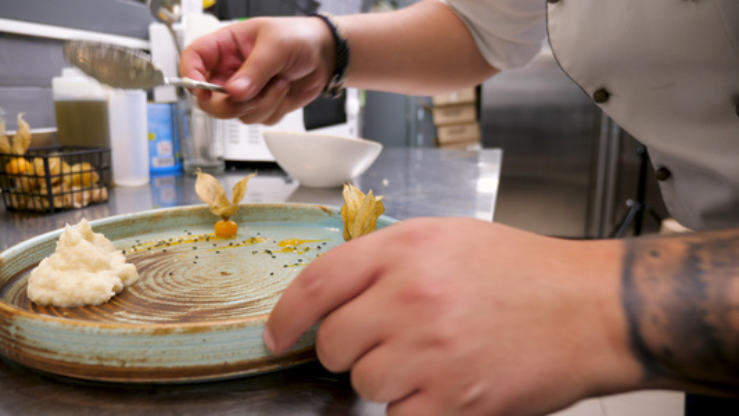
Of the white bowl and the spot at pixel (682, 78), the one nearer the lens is the spot at pixel (682, 78).
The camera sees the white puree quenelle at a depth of 0.473 meters.
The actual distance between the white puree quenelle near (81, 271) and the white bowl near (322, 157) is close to 0.496 meters.
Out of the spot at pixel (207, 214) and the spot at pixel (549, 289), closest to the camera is the spot at pixel (549, 289).
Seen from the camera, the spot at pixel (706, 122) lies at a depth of 0.604 meters.
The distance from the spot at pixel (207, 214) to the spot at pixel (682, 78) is 0.437 meters.
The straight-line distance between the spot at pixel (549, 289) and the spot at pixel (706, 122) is 0.321 meters.
